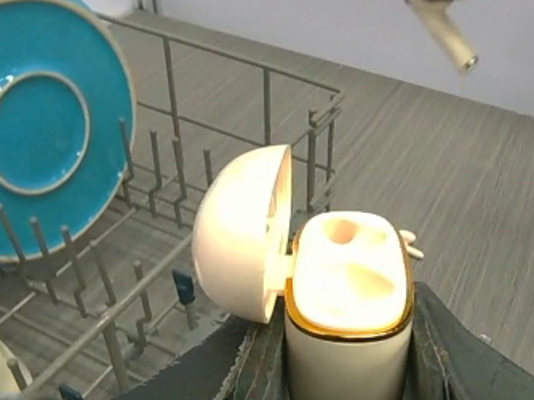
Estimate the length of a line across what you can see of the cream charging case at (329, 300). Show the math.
Physical span ~ 5.1 cm
Opposite edges: (230, 164), (400, 398)
Apparent span = sqrt((400 - 230)**2 + (398 - 164)**2) = 289 px
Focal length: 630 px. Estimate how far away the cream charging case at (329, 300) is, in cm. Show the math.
Depth = focal length * physical span / apparent span = 630 * 5.1 / 289 = 11.1 cm
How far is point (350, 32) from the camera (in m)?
0.826
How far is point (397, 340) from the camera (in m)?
0.104
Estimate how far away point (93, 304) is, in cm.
46.8
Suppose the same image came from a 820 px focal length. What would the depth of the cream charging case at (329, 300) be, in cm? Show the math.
Depth = focal length * physical span / apparent span = 820 * 5.1 / 289 = 14.5 cm
